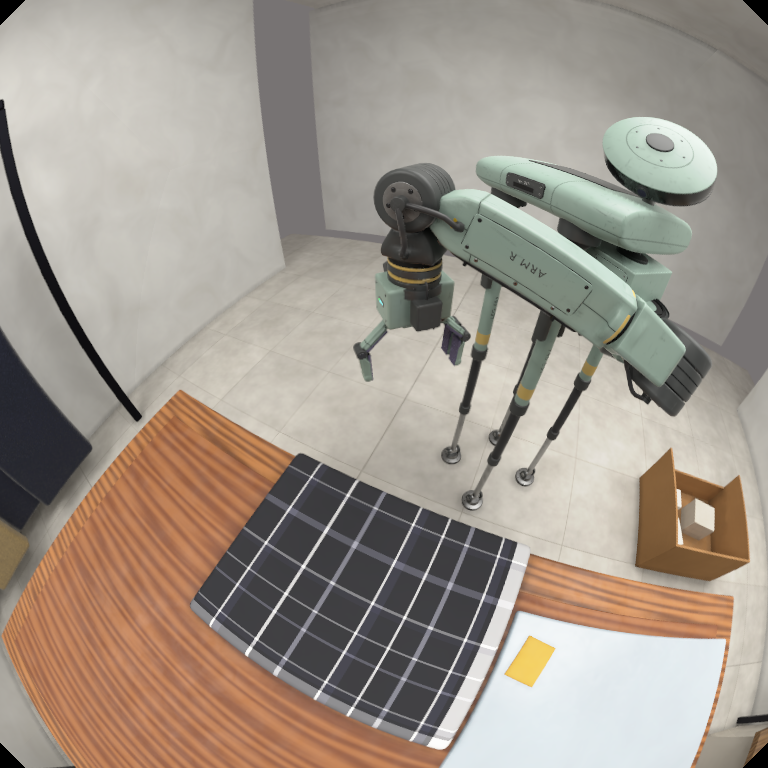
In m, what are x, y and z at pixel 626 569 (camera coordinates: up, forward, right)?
(-0.858, 0.980, 1.122)

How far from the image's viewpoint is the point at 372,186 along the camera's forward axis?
311.8 cm

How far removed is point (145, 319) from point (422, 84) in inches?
126.11

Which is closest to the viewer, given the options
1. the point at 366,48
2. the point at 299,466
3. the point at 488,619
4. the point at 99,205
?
the point at 488,619

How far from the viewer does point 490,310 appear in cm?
85.9

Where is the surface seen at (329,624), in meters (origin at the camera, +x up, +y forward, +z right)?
(-0.380, 0.395, -0.086)

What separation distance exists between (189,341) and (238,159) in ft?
5.08

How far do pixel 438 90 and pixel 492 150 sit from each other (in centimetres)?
81.0

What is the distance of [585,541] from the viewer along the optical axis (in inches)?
44.00

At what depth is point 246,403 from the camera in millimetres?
1742

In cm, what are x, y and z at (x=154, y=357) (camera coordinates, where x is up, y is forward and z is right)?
(19.9, 194.4, -172.7)

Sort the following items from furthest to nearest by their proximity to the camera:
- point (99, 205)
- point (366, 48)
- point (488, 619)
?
point (366, 48) → point (99, 205) → point (488, 619)

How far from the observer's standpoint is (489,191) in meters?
2.62

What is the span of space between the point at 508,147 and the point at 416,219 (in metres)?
3.05

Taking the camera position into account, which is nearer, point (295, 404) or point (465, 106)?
point (295, 404)

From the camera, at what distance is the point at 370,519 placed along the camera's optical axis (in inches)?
20.71

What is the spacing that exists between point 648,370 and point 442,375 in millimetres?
1622

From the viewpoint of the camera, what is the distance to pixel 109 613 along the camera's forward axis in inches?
13.73

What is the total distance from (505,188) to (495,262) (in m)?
0.45

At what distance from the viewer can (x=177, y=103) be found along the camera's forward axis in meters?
1.20

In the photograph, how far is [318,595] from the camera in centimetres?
42.9

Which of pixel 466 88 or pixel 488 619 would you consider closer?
pixel 488 619

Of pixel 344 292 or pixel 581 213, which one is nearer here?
pixel 581 213
